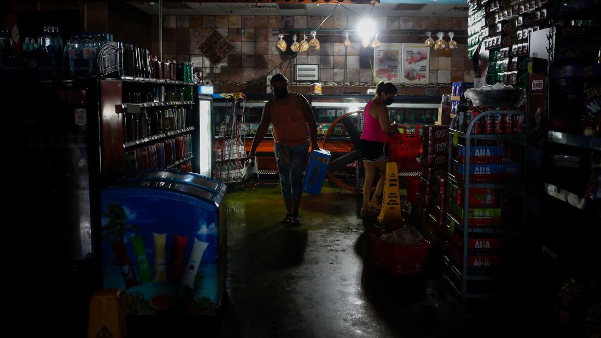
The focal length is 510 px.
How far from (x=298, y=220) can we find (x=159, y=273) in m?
3.06

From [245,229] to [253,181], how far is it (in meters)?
3.40

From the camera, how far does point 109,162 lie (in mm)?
3949

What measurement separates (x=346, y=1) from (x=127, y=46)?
464 centimetres

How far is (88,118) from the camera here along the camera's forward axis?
3.81 metres

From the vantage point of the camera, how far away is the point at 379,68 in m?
13.2

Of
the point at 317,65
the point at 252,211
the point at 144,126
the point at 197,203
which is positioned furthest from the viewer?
the point at 317,65

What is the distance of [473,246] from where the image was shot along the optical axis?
4.09 m

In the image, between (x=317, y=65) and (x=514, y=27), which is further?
(x=317, y=65)

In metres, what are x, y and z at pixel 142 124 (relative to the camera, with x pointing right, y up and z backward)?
(-1.73, 0.48, -5.59)

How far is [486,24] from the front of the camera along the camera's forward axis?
220 inches

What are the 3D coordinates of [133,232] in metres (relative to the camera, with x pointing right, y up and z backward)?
(-1.17, -0.45, -3.57)

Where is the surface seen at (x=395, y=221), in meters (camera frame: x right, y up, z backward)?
(1.18, -0.65, -6.32)

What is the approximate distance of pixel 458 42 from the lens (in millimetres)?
13148

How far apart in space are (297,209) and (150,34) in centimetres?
902

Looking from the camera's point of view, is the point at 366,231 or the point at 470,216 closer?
the point at 470,216

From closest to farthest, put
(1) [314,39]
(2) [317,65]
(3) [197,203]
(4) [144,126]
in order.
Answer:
(3) [197,203], (4) [144,126], (1) [314,39], (2) [317,65]

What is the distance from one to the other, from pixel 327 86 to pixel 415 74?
232 centimetres

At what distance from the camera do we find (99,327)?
9.01 ft

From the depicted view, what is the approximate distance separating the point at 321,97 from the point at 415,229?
553cm

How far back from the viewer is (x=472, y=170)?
13.3 ft

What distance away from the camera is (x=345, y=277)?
15.1 feet

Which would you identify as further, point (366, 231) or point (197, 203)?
point (366, 231)
